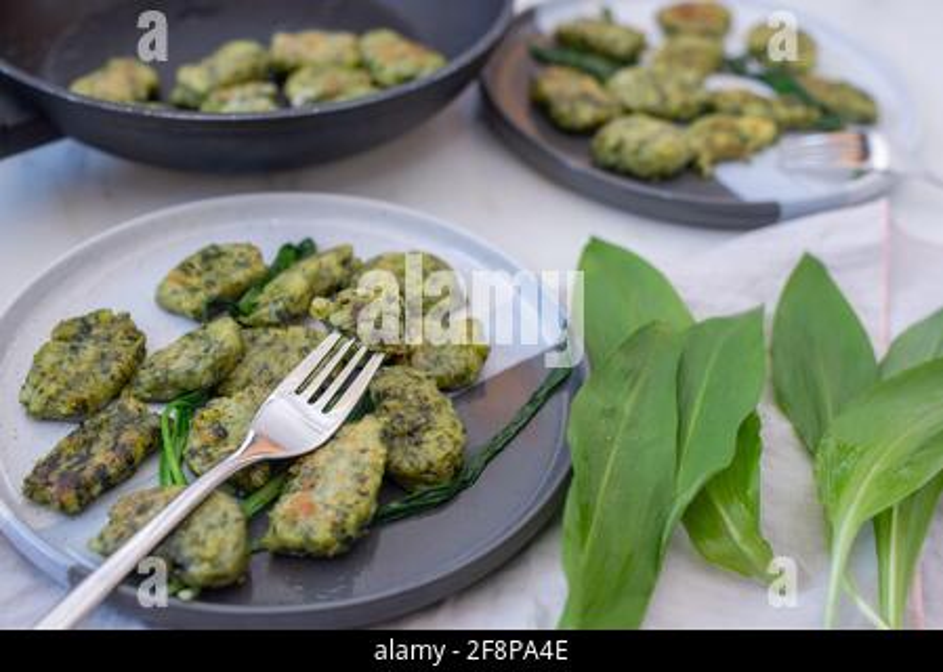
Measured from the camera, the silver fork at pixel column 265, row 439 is 27.5 inches away.
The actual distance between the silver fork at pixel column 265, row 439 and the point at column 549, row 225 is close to 10.3 inches.
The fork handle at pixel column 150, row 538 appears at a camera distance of 25.5 inches.
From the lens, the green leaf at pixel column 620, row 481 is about 27.4 inches away.
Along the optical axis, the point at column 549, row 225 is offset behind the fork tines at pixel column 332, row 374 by 6.5 inches.
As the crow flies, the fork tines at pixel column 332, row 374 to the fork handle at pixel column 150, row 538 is 5.0 inches.
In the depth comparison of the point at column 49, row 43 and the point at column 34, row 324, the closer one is the point at column 34, row 324.
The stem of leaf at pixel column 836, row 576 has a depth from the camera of 26.6 inches.
